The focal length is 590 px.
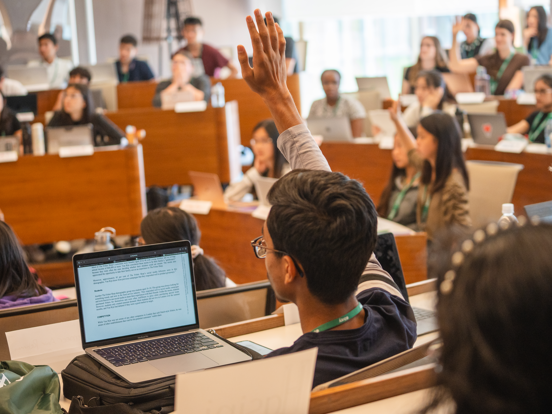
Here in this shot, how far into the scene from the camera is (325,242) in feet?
3.33

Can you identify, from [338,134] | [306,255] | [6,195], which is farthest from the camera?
[338,134]

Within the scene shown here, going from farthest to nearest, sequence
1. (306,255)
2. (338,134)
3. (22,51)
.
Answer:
(22,51) → (338,134) → (306,255)

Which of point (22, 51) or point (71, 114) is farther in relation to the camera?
point (22, 51)

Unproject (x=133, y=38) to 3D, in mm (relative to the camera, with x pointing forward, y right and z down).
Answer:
(6906, -1657, -1949)

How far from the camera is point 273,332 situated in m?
1.48

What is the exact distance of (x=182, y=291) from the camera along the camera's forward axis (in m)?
1.38

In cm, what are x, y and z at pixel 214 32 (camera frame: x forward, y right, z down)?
(994, -102, -292)

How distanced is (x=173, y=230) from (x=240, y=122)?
406 centimetres

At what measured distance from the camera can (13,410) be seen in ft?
3.76

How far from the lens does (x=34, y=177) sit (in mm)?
4046

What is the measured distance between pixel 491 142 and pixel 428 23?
6.08m

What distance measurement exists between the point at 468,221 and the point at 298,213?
2188mm

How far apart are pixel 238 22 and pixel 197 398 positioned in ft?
33.3

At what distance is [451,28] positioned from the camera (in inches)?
350

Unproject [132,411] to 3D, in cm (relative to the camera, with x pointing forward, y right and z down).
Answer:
(102, -25, 35)

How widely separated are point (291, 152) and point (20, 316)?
2.48 ft

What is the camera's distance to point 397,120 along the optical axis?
11.9 ft

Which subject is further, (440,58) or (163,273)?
(440,58)

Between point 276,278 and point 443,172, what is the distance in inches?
90.1

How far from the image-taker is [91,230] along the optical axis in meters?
4.13

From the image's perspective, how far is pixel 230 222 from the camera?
3.66 meters

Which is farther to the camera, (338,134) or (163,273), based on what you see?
(338,134)
